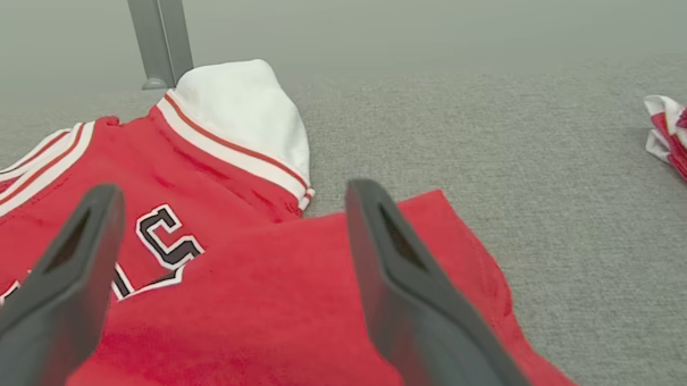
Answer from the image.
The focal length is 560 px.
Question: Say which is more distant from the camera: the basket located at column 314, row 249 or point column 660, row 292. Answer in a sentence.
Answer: This photo doesn't show any basket.

Question: Point to a folded red cloth, then give the depth in meters.
Answer: column 259, row 361, 0.20 meters

Question: Find the distance between point column 536, row 101 and the camera. A rough figure will do. Answer in a sentence.
Answer: That's 0.40 meters.

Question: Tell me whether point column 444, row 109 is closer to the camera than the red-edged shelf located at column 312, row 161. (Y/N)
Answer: I can't answer that: there isn't a red-edged shelf in the photo.

